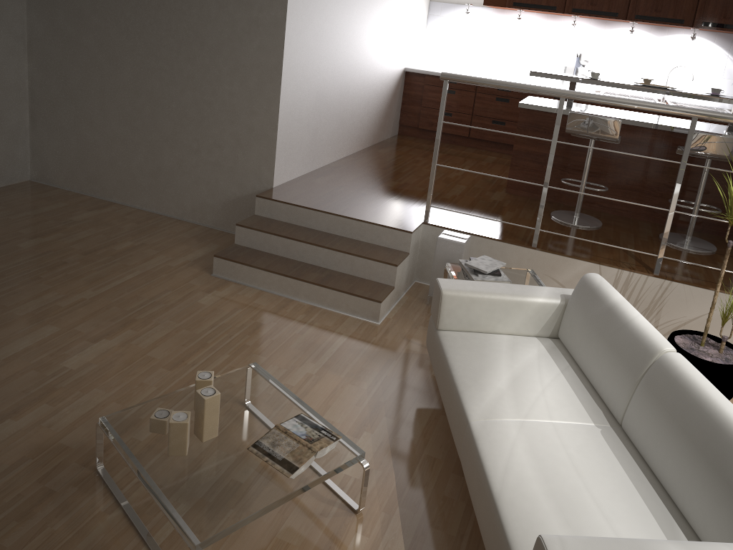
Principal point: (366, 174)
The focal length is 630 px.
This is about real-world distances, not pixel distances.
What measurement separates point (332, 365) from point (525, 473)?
1.42 m

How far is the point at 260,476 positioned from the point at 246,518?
18 centimetres

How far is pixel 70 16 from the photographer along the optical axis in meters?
5.20

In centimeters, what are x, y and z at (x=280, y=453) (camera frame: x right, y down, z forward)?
(-31, 99, 222)

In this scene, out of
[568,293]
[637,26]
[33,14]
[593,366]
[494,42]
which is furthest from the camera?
[494,42]

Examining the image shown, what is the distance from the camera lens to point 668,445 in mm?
2129

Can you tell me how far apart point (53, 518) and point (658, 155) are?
458 centimetres

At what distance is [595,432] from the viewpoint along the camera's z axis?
237cm

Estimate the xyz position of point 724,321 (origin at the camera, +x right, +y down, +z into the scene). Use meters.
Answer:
(1.85, 0.76, 3.24)

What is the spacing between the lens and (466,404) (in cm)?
248

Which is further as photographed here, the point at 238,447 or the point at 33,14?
the point at 33,14

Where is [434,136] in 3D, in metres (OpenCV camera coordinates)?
(0.80, -0.45, 7.37)

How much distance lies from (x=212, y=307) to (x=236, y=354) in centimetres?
54

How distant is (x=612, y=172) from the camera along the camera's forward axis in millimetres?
5099

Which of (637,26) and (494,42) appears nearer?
(637,26)

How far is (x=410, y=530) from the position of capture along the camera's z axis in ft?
7.63

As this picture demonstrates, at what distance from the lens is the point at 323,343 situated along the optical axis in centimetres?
354

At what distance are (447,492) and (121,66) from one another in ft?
13.4

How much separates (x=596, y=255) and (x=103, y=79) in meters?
4.07

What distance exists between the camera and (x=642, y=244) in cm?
448

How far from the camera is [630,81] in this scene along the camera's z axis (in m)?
7.04

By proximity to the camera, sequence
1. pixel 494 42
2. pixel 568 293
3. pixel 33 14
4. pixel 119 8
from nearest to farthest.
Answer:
pixel 568 293, pixel 119 8, pixel 33 14, pixel 494 42
